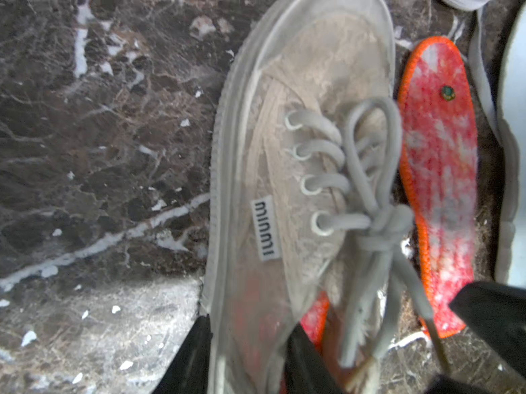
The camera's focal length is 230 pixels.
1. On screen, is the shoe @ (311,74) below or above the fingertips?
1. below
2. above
2. above
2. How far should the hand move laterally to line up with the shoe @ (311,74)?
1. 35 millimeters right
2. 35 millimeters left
1. 35 millimeters right
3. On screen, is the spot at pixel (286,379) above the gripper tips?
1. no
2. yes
1. no
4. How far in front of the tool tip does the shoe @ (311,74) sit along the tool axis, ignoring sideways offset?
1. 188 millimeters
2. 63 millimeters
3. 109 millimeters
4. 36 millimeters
2. 63 millimeters
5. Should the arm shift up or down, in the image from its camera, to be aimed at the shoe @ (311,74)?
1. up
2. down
1. up
